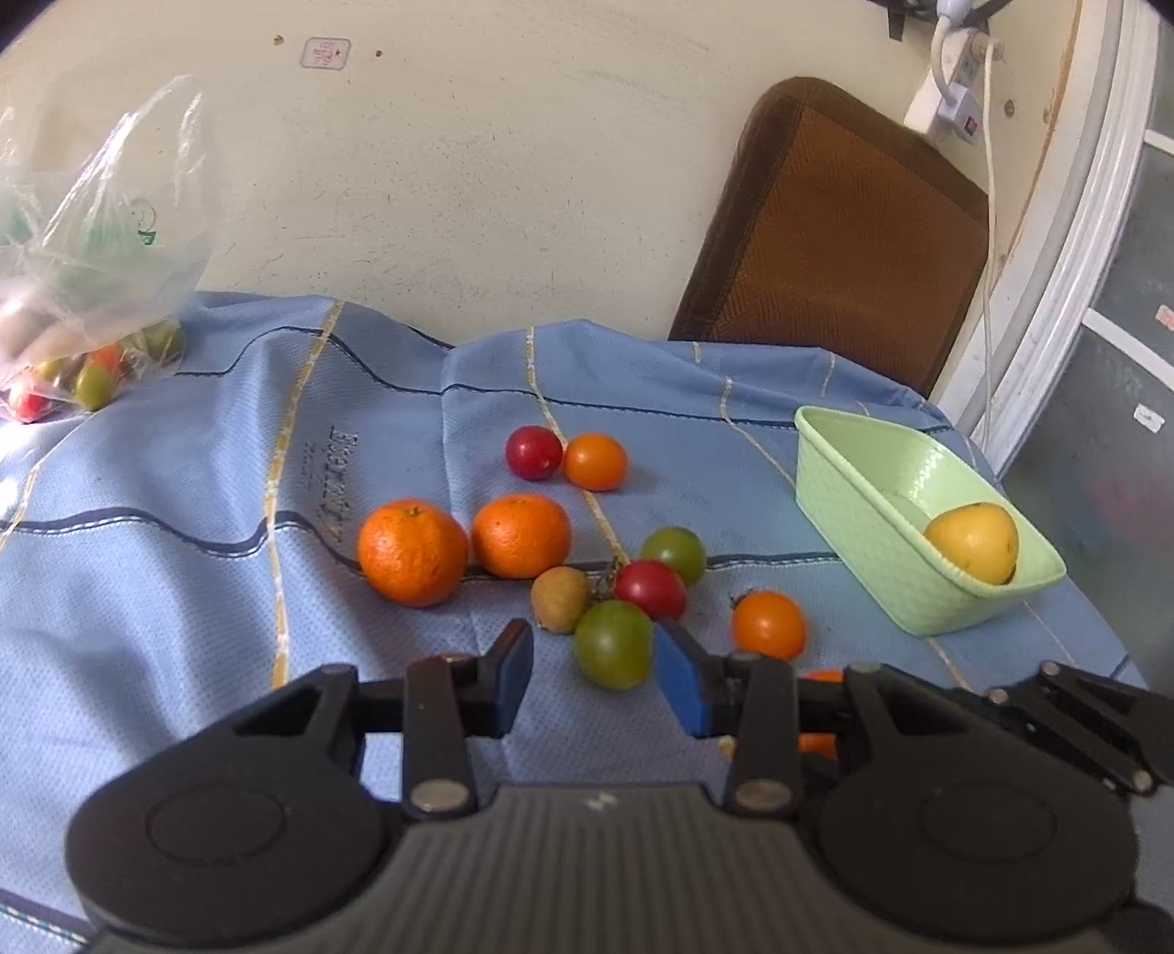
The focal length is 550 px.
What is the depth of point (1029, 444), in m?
0.510
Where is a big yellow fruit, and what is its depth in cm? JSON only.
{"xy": [976, 538], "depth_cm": 25.2}
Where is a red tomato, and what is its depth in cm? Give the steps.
Position in the image: (532, 448)
Endpoints: (505, 453), (562, 453)
Span in the image = 562 - 505 = 57 px
Actual span ≈ 2.7 cm
Depth = focal length × actual span / span in the image = 550 × 2.7 / 57 = 26.1 cm
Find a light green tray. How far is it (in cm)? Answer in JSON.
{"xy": [866, 525], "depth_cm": 25.8}
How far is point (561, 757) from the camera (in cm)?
15.3
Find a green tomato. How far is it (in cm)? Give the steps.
Position in the image: (613, 634)
Endpoints: (613, 600), (613, 689)
Span in the image = 689 - 600 = 89 px
Actual span ≈ 2.9 cm
Depth = focal length × actual span / span in the image = 550 × 2.9 / 89 = 17.9 cm
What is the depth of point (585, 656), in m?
0.171
